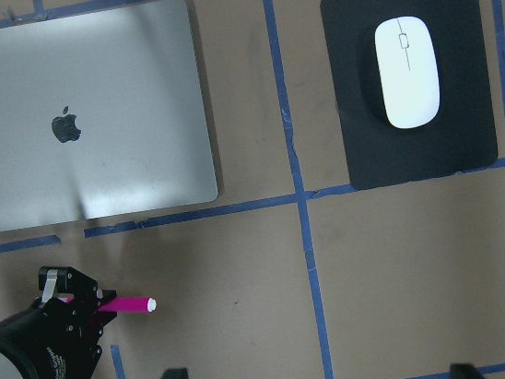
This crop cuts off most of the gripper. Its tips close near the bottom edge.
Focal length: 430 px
- For alignment with the mouse, what lateral step should the arm take? Tell me briefly.
- 10.9 centimetres right or so.
- Along the gripper's pointing direction, would the mouse lie beyond a 50 centimetres advance?
- No
